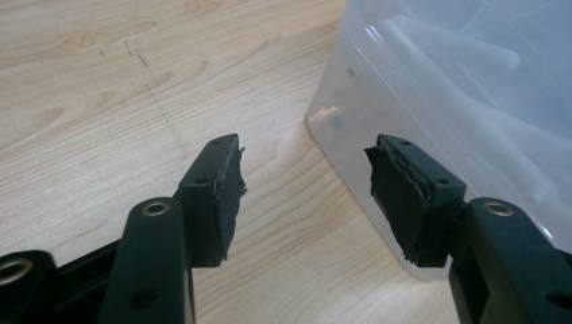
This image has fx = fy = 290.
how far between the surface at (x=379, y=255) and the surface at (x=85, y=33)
~0.30 m.
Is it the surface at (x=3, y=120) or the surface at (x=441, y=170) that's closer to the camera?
The surface at (x=441, y=170).
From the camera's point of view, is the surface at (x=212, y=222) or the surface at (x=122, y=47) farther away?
The surface at (x=122, y=47).
